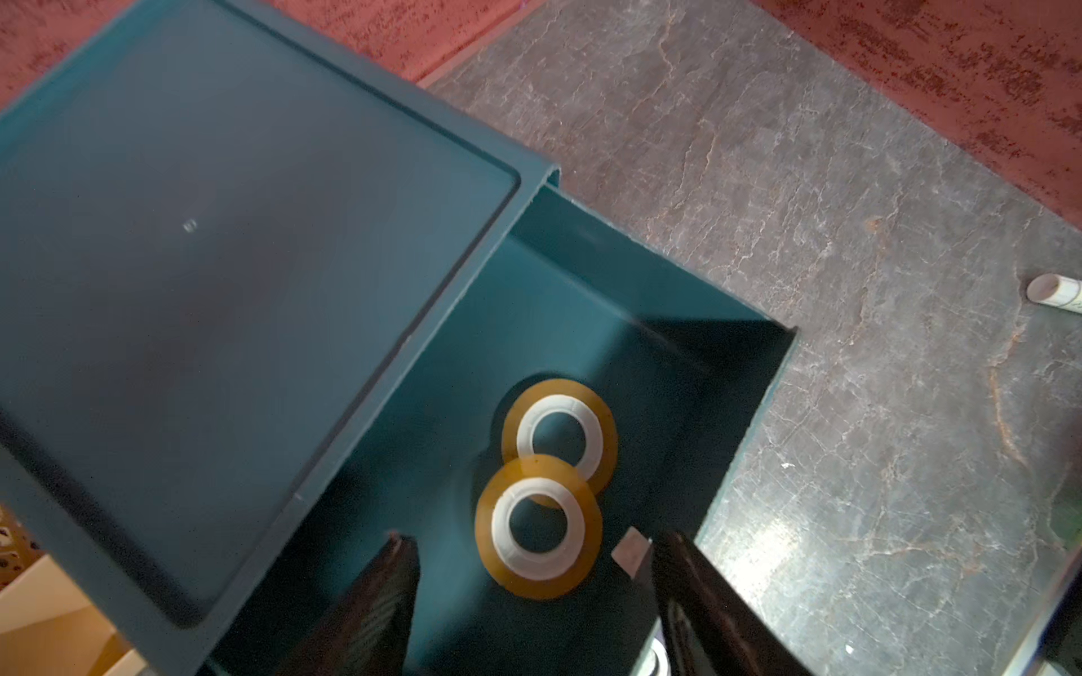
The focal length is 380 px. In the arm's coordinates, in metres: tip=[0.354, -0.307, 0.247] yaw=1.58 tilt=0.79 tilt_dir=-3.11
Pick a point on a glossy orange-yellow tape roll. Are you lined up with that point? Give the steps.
Glossy orange-yellow tape roll: at (539, 576)
Spot straight below the gripper: (541, 515)
Gap right in the picture ≈ -0.001 m
Gap up in the picture ≈ -0.022 m
Picture right, in the arm's axes = (cos(yaw), sin(yaw)) = (cos(1.58), sin(1.58)) = (-0.009, 1.000)
Picture up, in the arm's axes = (-sin(yaw), cos(yaw)) = (-1.000, -0.009)
Move = gap right × picture right + gap up × picture up = -0.001 × (-0.009, 1.000) + (-0.022) × (-1.000, -0.009) = (0.022, -0.001) m
Goal = tip + move = (0.354, -0.307) + (0.022, -0.001) = (0.376, -0.308) m
Length of the move = √(0.022² + (-0.001)²) = 0.022 m
Lined up (within 0.02 m)? 0.022 ≥ 0.02, so no
